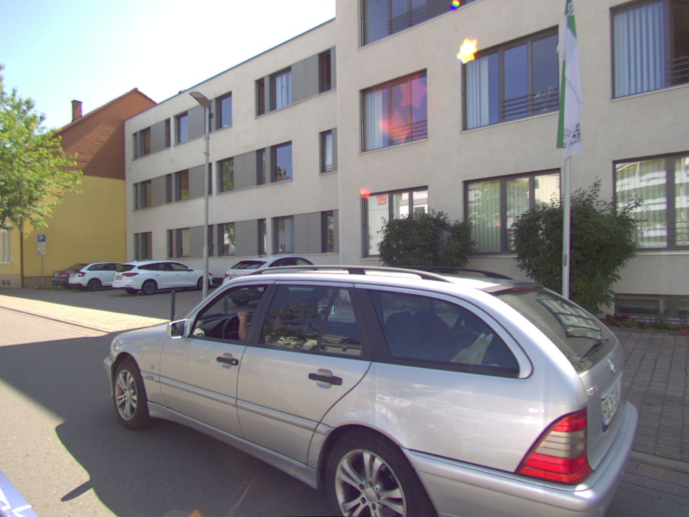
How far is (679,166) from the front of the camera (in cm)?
916

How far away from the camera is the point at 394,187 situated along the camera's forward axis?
12778 millimetres

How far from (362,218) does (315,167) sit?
5.47 m

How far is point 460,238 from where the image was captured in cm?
1018

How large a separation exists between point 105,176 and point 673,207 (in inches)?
1171

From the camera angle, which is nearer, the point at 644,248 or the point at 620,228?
the point at 620,228

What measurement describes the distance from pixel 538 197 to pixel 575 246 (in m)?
2.75

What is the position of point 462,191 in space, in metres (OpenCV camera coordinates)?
(3.14, -1.74, 11.54)

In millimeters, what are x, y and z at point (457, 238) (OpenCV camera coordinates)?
(2642, -460, 10146)

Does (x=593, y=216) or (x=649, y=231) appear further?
(x=649, y=231)

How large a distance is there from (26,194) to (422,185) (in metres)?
20.4

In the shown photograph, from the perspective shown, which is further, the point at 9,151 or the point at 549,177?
the point at 9,151

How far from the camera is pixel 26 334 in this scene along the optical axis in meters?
9.01

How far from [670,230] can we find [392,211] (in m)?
6.66

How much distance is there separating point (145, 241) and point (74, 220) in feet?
14.2

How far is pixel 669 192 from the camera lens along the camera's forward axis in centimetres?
902

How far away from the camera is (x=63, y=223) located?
85.1ft

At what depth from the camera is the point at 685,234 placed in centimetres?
913

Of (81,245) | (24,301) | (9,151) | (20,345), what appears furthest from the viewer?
(81,245)

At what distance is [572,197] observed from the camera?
8.09 m

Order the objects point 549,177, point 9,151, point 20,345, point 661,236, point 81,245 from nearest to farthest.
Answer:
1. point 20,345
2. point 661,236
3. point 549,177
4. point 9,151
5. point 81,245

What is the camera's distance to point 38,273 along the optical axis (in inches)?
979

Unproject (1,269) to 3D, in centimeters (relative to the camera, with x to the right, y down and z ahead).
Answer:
(-2207, 65, 2682)
